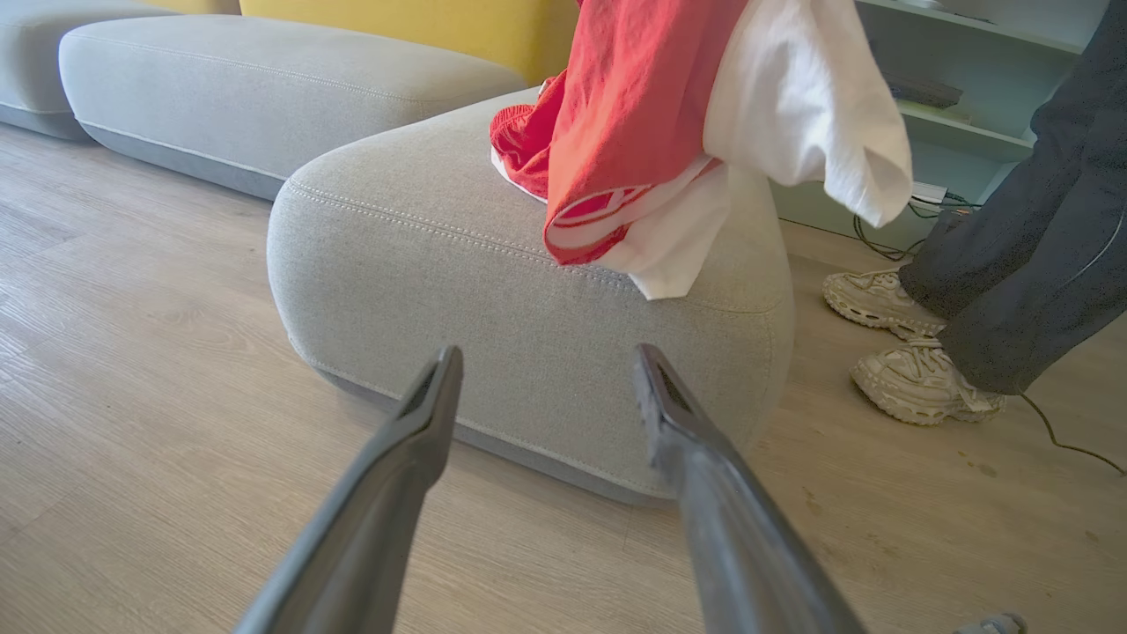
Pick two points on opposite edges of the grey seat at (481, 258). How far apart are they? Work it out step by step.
Actual size ≈ 51.9 cm
Edges: (286, 184), (785, 375)
Size in pixels = √((785 − 286)² + (375 − 184)²) = 534 px
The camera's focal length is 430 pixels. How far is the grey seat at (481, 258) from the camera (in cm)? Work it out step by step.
Depth = focal length × actual size ÷ size in pixels = 430 × 51.9 ÷ 534 = 41.8 cm
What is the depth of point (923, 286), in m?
0.897
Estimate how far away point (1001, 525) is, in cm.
60.3
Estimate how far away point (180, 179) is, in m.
1.078
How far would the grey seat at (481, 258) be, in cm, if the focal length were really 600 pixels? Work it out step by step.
Depth = focal length × actual size ÷ size in pixels = 600 × 51.9 ÷ 534 = 58.3 cm
